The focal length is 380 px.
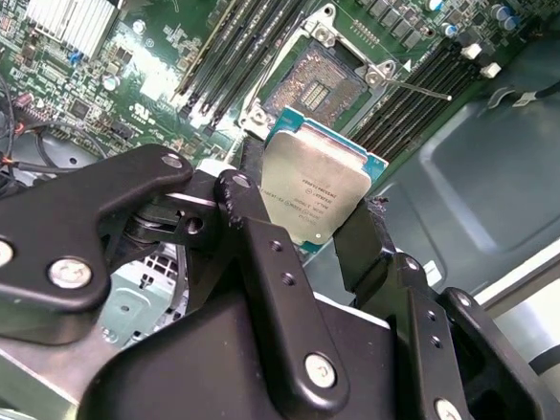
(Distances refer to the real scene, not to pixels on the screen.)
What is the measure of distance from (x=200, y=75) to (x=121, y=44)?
0.183 ft

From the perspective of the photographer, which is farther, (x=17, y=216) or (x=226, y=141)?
(x=226, y=141)

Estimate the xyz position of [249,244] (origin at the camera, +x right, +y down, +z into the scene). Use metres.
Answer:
(-0.007, 0.007, 0.082)

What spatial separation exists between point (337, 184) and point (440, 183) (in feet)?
0.469

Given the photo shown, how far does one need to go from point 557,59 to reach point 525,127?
0.046m

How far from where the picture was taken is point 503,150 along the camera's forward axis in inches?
8.96

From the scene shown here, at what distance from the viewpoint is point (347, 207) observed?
5.90 inches

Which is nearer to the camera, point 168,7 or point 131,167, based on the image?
point 131,167

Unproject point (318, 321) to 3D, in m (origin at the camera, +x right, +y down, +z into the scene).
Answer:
(0.007, 0.021, 0.071)

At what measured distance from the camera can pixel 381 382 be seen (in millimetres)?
76

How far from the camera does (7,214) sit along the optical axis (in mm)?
63

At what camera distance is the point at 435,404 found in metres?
0.068

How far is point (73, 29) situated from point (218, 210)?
0.707 feet

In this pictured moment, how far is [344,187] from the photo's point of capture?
14.5cm

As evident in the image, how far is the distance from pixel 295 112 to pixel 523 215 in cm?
13.6

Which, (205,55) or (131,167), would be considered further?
(205,55)

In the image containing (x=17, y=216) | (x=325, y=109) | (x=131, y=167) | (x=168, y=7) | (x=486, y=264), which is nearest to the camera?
(x=17, y=216)

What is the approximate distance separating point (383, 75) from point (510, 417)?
0.736 feet

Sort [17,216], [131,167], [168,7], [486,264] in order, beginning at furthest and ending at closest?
1. [168,7]
2. [486,264]
3. [131,167]
4. [17,216]

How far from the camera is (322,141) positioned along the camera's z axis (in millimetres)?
138

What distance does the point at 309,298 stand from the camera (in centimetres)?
7.6

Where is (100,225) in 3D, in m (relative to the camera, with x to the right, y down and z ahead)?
(-0.035, 0.003, 0.074)

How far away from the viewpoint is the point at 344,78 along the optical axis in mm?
263
